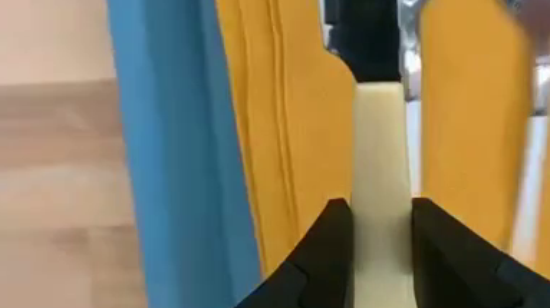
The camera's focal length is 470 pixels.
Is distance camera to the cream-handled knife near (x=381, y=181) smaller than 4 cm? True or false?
False

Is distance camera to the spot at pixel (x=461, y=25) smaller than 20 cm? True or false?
True

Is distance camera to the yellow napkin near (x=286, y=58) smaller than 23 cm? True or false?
True

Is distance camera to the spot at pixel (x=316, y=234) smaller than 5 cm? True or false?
False

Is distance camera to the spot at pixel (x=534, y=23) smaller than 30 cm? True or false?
True

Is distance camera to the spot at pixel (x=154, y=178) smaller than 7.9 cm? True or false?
False

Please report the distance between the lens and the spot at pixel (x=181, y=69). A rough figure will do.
About 15 cm

